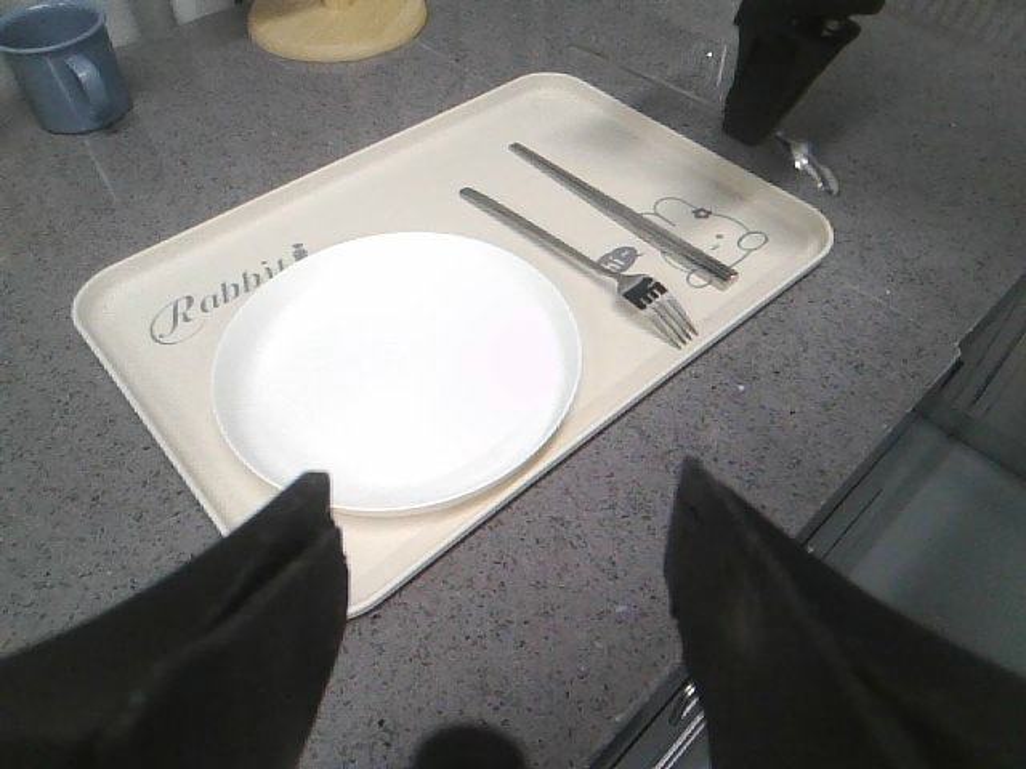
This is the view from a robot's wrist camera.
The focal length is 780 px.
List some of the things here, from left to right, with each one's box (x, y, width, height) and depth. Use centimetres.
- blue mug: [0, 2, 131, 131]; 52.1 cm
- beige tray: [74, 74, 758, 541]; 44.0 cm
- white plate: [213, 232, 369, 282]; 40.8 cm
- metal fork: [460, 187, 237, 161]; 42.6 cm

